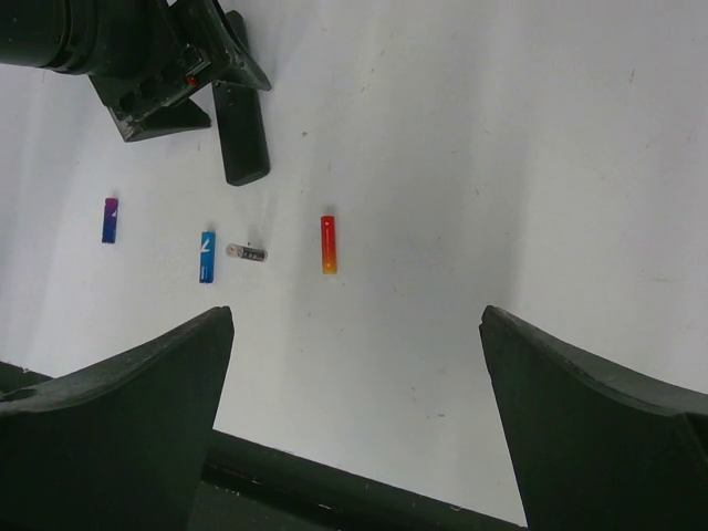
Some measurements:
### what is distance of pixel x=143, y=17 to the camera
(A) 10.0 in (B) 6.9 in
(A) 10.0 in

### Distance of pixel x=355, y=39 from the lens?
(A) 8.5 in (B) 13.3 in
(B) 13.3 in

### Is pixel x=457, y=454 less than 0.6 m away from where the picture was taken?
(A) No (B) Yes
(B) Yes

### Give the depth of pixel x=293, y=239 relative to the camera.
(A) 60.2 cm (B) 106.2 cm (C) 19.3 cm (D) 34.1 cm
(D) 34.1 cm

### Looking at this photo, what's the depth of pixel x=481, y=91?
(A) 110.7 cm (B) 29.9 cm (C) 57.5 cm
(B) 29.9 cm

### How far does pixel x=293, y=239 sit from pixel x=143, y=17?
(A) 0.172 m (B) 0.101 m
(A) 0.172 m

